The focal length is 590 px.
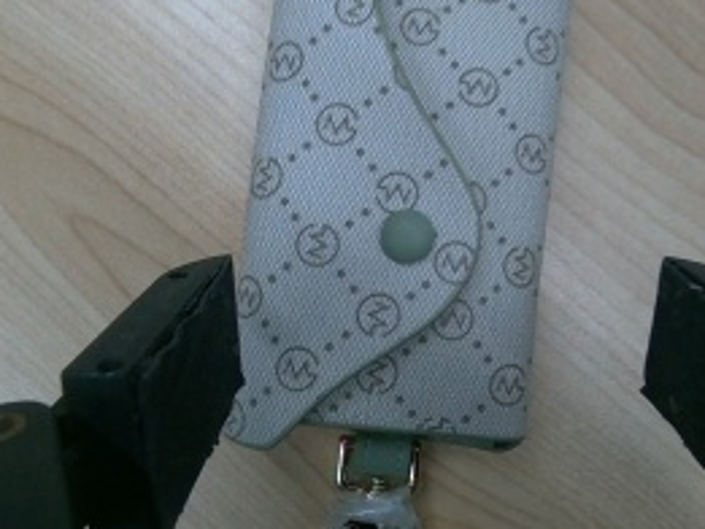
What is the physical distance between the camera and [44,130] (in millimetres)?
141

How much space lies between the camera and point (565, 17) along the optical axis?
126mm

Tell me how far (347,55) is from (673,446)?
11.7 centimetres

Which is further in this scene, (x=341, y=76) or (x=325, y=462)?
(x=325, y=462)

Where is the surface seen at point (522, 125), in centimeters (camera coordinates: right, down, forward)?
(3.6, -2.9, 12.0)

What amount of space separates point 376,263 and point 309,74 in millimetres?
40

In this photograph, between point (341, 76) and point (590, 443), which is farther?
point (590, 443)

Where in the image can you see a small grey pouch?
[403,184]

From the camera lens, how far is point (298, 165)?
0.116 m

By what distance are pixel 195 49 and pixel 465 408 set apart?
0.103 m

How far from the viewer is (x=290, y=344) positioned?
11.4 cm

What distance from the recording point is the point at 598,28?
5.43 inches

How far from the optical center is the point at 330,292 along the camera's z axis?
0.114 meters

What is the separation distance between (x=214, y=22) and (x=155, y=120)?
0.027 m

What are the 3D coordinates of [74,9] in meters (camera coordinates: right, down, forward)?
(-0.065, -0.060, 0.142)

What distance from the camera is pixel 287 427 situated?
112 millimetres

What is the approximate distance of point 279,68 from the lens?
0.393 ft

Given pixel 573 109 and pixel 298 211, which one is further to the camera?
pixel 573 109
